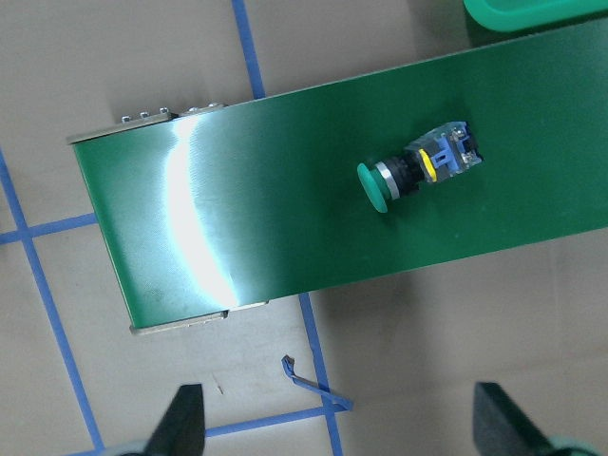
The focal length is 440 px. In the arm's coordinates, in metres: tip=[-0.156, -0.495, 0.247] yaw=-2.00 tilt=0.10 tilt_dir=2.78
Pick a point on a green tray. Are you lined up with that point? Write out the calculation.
Green tray: pixel (497, 14)
Going straight down, the gripper lands at: (321, 255)
Error right in the image ~ 0.141 m
Error up in the image ~ 0.183 m
Image right, in the arm's axes = (cos(yaw), sin(yaw)) = (cos(-2.00), sin(-2.00)) = (-0.416, -0.909)
Image up, in the arm's axes = (-sin(yaw), cos(yaw)) = (0.909, -0.416)
Move = error right * image right + error up * image up = 0.141 * (-0.416, -0.909) + 0.183 * (0.909, -0.416) = (0.108, -0.204) m
New position = tip + move = (-0.156, -0.495) + (0.108, -0.204) = (-0.048, -0.699) m
Length of the move = sqrt(0.108**2 + (-0.204)**2) = 0.231 m
Lined up (within 0.02 m)? 0.231 >= 0.02, so no
